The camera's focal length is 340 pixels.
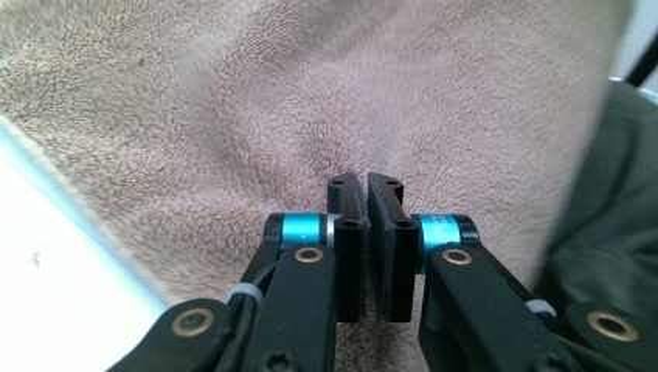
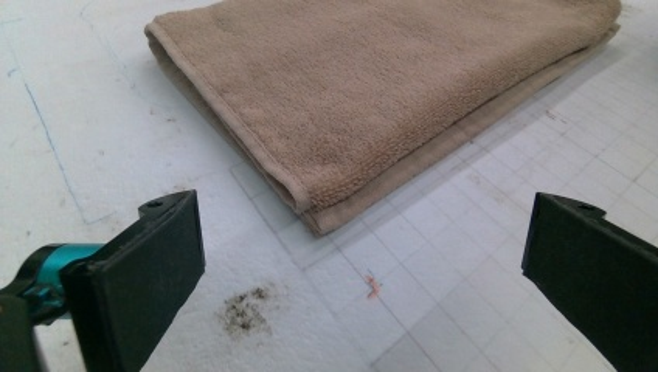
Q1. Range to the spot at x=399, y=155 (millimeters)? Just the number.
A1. 182

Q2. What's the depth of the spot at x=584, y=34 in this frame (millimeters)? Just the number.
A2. 268

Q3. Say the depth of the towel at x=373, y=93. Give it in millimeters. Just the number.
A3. 198

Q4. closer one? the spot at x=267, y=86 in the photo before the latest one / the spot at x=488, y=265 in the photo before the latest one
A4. spot at x=488, y=265 in the photo before the latest one

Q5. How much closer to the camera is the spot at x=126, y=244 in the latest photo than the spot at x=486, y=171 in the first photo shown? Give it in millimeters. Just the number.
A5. 95

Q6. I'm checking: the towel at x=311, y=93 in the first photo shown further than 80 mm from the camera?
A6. Yes.

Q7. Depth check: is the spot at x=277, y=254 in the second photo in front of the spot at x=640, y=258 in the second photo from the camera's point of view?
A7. No.

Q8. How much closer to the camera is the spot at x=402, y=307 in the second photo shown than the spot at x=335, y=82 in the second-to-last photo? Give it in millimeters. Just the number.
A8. 28

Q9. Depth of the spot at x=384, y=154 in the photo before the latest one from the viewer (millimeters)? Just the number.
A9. 161

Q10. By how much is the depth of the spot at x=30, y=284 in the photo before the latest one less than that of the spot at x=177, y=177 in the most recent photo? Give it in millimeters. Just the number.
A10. 47

